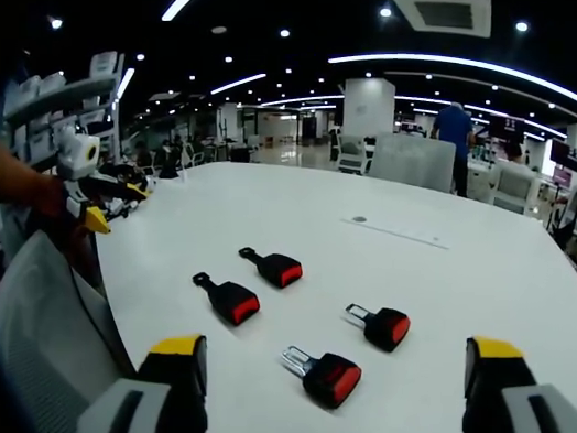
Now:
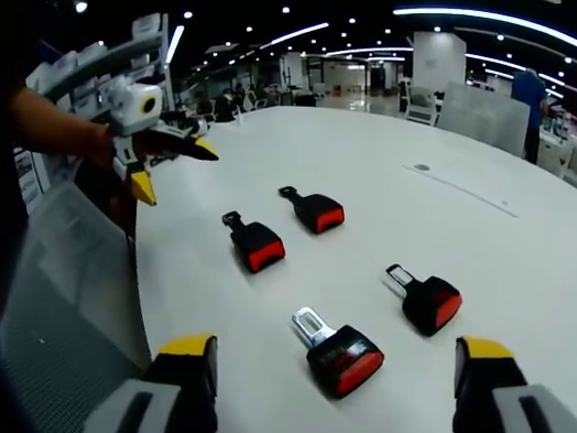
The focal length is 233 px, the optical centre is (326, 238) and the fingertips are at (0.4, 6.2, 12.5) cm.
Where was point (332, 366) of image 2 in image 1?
[326, 382]
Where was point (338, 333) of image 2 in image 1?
[322, 359]
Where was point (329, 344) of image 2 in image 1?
[318, 368]
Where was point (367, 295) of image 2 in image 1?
[333, 330]
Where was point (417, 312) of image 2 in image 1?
[377, 336]
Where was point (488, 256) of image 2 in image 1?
[426, 285]
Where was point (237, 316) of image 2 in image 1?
[231, 362]
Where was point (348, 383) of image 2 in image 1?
[341, 394]
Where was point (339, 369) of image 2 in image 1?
[332, 383]
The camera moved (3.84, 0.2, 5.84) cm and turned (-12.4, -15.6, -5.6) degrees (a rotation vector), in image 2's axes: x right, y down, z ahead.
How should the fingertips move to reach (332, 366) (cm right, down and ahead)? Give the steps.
In image 1: (326, 382)
Lens distortion: too large to triangulate
Depth ≈ 15.2 cm
Right of the camera ≈ 0.4 cm
Down from the camera ≈ 9.4 cm
Offset = (right, down, depth) − fingertips = (0.4, 9.4, 15.2) − (0.4, 6.2, 12.5) = (0.0, 3.2, 2.7) cm
Is that point where the fingertips would close? no
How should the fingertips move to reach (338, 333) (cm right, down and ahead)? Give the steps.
In image 1: (322, 359)
Lens distortion: too large to triangulate
Depth ≈ 17.8 cm
Right of the camera ≈ 0.9 cm
Down from the camera ≈ 7.7 cm
Offset = (right, down, depth) − fingertips = (0.9, 7.7, 17.8) − (0.4, 6.2, 12.5) = (0.5, 1.5, 5.3) cm
Is that point where the fingertips would close? no
